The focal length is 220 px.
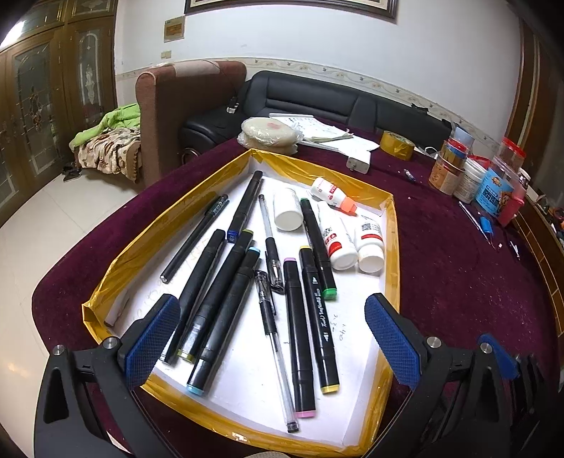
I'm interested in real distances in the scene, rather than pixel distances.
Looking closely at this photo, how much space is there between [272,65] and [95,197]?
188.0cm

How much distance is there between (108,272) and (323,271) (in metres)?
0.194

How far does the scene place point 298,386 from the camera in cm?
12.9

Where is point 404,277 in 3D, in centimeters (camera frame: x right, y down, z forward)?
(15.0, 5.8, 23.6)

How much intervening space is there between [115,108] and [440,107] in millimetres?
3784

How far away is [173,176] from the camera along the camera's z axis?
0.318 meters

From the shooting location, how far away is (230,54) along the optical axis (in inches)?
58.79

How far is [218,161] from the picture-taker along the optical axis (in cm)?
36.7

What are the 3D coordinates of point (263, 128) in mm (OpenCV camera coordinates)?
(-33, -192, 389)

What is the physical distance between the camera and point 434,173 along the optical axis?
0.444 meters

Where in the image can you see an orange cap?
(348, 206)

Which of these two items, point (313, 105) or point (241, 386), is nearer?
point (241, 386)

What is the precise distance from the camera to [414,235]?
0.301 metres

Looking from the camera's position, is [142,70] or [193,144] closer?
[193,144]

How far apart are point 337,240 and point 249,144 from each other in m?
0.274

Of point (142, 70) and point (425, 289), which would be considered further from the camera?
point (142, 70)

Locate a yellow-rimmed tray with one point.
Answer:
(392, 247)

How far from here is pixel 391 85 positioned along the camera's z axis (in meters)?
1.273

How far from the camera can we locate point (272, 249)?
0.225m
